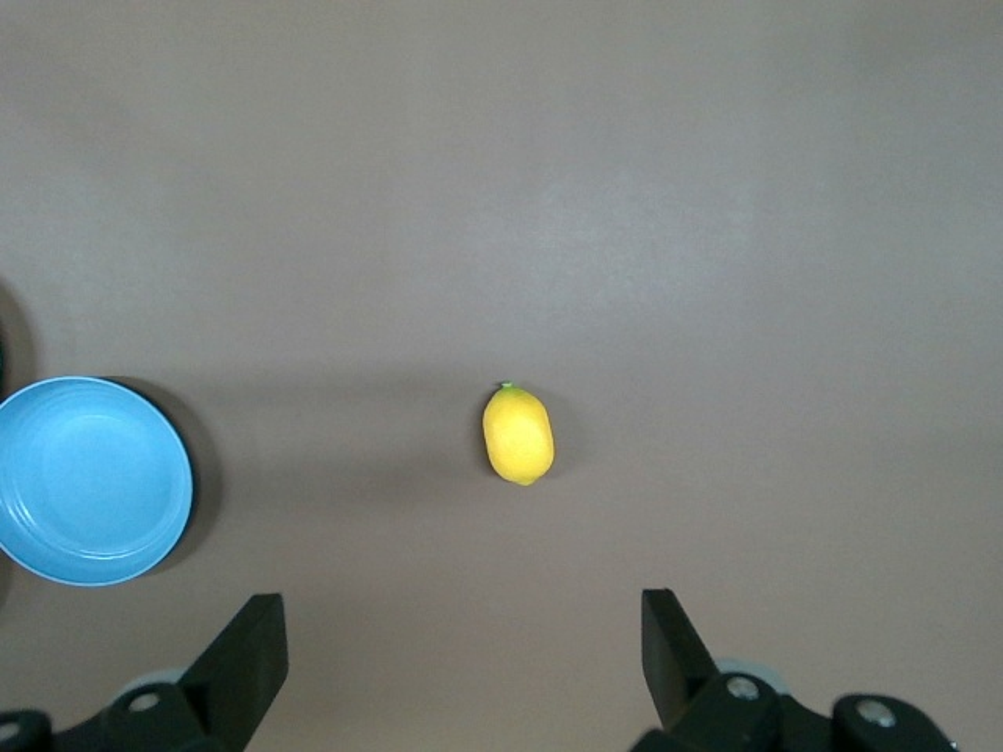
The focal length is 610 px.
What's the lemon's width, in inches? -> Roughly 2.2 in.
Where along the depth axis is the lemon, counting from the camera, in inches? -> Roughly 20.7 in.
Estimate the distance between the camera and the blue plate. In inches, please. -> Roughly 22.5 in.
